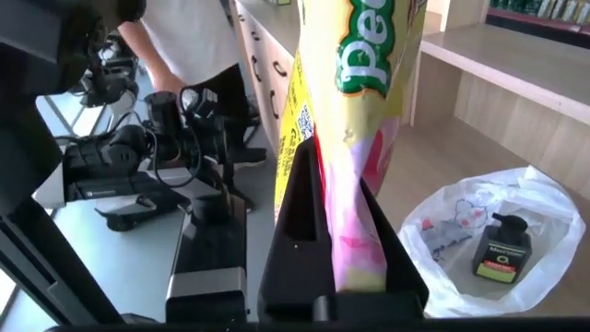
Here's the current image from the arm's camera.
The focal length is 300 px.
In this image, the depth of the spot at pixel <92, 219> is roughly 2082 mm.
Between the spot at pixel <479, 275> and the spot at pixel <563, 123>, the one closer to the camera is the spot at pixel <479, 275>.
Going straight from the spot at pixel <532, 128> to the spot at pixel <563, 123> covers 73 mm.
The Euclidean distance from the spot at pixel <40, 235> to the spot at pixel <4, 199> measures 50 mm.
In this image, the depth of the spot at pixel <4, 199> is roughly 210 mm.
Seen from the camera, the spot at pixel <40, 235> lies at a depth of 246 mm.
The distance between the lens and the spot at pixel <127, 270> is 1705 mm.
